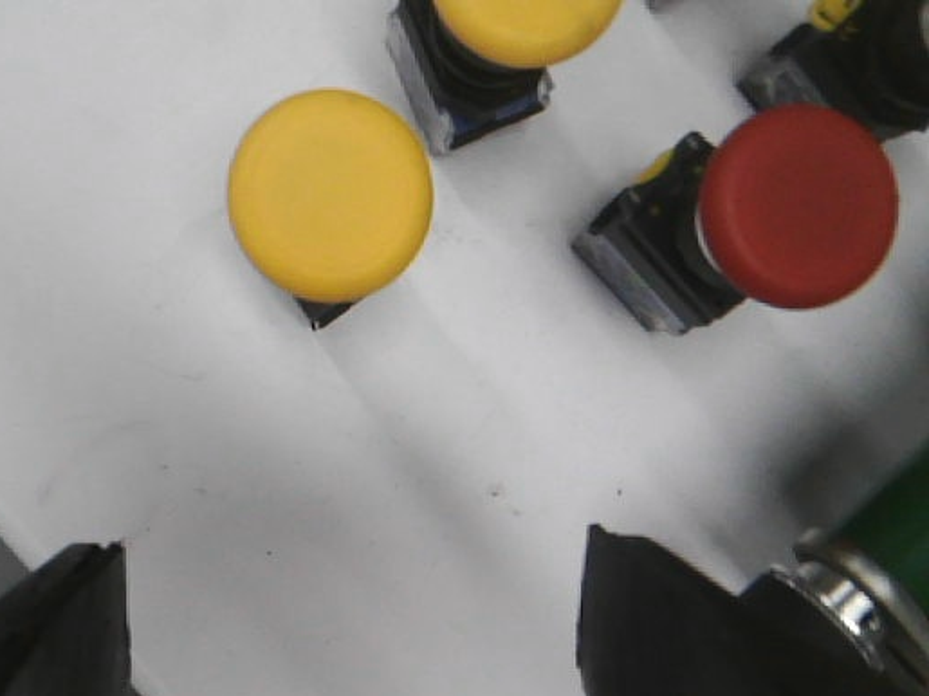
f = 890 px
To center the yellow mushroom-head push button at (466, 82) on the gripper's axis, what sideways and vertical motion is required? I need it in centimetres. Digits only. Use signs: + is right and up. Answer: [2.7, 6.8]
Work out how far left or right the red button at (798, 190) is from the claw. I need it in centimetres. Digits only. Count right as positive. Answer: 8.6
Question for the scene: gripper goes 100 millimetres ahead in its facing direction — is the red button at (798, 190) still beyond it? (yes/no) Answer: No
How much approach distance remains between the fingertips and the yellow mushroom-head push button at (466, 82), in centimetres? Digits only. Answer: 11.4
